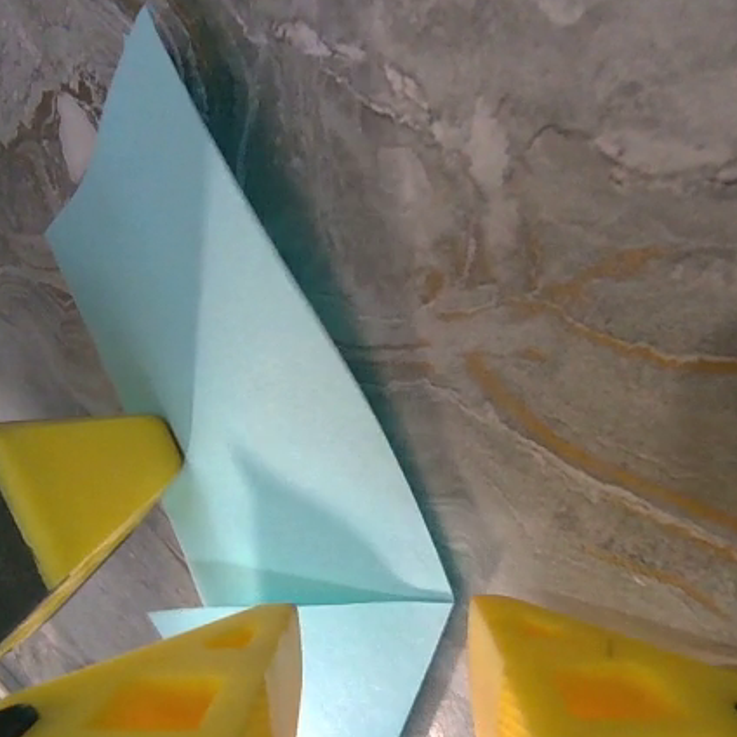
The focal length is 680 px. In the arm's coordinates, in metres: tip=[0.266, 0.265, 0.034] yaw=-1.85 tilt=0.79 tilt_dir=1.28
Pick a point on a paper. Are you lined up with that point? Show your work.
Paper: at (292, 508)
Going straight down, the gripper lands at: (471, 563)
Offset right in the picture ~ -0.042 m
Offset up in the picture ~ -0.009 m, ignoring height (the point only appears above the landing spot because of the viewpoint)
Picture right, in the arm's axes = (cos(yaw), sin(yaw)) = (cos(-1.85), sin(-1.85)) = (-0.276, -0.961)
Picture up, in the arm's axes = (-sin(yaw), cos(yaw)) = (0.961, -0.276)
Move = offset right * picture right + offset up * picture up = -0.042 * (-0.276, -0.961) + (-0.009) * (0.961, -0.276) = (0.003, 0.043) m
New position = tip + move = (0.266, 0.265) + (0.003, 0.043) = (0.269, 0.308) m
Length of the move = sqrt(0.003**2 + 0.043**2) = 0.043 m
Lined up (within 0.02 m)? 0.043 >= 0.02, so no
